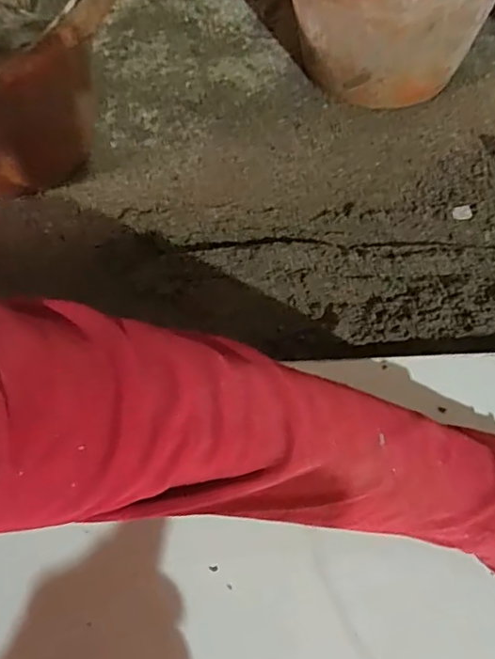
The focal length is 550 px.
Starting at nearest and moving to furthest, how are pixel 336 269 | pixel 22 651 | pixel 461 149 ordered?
pixel 22 651 → pixel 336 269 → pixel 461 149

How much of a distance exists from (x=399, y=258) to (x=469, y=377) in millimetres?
129

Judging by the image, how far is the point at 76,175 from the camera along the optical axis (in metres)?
0.535

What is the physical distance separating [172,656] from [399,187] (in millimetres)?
424

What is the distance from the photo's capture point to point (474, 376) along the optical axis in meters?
0.392

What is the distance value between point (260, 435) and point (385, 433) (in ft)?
0.220

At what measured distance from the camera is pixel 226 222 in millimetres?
502

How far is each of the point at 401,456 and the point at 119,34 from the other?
0.556m

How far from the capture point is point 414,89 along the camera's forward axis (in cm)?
52.9

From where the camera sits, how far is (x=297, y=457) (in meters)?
0.208

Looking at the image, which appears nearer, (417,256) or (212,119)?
(417,256)

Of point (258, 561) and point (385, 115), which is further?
point (385, 115)

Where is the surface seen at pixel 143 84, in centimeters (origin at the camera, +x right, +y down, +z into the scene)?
(-10.5, -24.7, 57.0)

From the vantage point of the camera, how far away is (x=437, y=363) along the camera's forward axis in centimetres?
39.7

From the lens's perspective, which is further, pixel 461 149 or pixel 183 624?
pixel 461 149

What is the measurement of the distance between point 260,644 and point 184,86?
1.664 ft

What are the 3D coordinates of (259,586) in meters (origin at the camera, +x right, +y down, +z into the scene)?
(0.008, 0.162, 0.333)

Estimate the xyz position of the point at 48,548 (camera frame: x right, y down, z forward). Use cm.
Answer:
(-12.9, 14.3, 34.8)

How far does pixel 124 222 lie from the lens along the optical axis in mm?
493

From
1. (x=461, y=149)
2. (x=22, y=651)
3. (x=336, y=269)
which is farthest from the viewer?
(x=461, y=149)

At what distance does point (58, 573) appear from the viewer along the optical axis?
34.1 cm

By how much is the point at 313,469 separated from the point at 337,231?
31.8 cm

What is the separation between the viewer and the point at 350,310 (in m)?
0.449
